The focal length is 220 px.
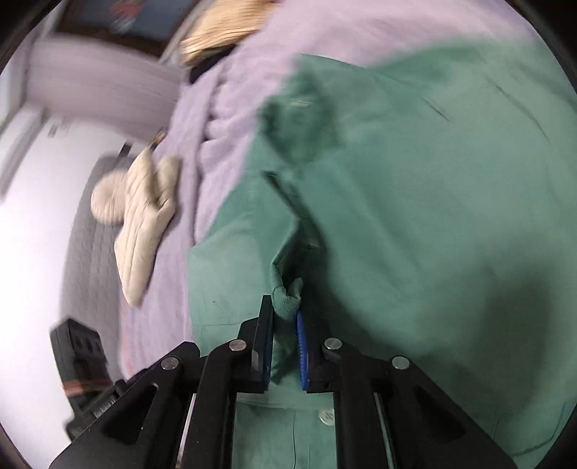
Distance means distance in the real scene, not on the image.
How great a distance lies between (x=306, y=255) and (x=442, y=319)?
93 mm

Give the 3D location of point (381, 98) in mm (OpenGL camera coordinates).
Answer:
(71, 107, -123)

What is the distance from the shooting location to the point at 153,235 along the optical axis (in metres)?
0.393

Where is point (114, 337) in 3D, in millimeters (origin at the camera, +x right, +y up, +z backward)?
(-963, -523, -921)

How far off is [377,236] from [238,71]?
0.539 metres

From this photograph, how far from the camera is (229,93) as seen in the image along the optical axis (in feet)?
1.330

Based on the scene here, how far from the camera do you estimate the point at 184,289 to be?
33.1 cm

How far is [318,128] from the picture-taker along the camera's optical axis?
0.163m

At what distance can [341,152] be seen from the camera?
5.77 inches

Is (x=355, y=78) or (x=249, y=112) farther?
(x=249, y=112)

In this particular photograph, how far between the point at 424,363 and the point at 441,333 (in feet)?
0.061

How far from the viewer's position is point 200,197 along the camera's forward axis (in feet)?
1.199

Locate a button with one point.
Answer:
(327, 415)

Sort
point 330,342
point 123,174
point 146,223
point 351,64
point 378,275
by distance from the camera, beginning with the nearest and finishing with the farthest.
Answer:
1. point 330,342
2. point 378,275
3. point 351,64
4. point 146,223
5. point 123,174

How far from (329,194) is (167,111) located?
6.563 feet

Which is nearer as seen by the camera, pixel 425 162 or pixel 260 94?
pixel 425 162

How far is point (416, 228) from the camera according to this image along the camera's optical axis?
4.09 inches

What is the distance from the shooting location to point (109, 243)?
1.088 meters
